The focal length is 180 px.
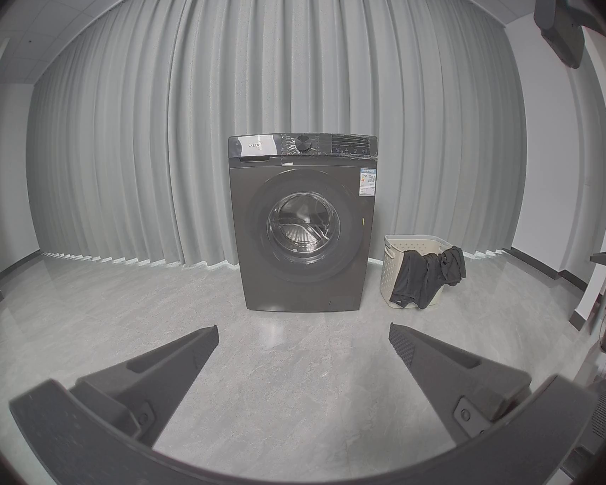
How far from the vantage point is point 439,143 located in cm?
108.2

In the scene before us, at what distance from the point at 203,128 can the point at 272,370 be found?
145.7 centimetres

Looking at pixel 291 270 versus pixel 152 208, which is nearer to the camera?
pixel 291 270

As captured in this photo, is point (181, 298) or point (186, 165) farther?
point (186, 165)

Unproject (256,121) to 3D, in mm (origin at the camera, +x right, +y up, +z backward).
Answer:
(-300, 779, -1031)

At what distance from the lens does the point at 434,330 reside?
2.446ft

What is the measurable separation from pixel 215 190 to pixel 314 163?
33.97 inches

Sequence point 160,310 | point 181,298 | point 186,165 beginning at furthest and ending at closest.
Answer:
point 186,165, point 181,298, point 160,310

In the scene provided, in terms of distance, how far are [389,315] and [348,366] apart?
1.291 ft

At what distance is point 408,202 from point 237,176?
1.208 metres

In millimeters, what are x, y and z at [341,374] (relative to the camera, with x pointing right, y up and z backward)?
(144, -494, -599)

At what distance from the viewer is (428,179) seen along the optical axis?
1218 mm

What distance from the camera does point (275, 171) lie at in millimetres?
666

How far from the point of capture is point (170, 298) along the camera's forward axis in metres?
0.966

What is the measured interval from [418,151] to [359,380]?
1.417 metres

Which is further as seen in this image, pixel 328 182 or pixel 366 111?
pixel 366 111

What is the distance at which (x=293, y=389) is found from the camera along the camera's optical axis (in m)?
0.544

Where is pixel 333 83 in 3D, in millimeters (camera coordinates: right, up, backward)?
(204, 1017, -938)

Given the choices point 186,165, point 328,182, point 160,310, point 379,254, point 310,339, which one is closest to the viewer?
point 328,182

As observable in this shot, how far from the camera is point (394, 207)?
4.072 feet

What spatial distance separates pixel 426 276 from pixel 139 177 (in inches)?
78.54

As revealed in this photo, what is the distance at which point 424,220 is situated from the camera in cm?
132.6

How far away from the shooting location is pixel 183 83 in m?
0.884
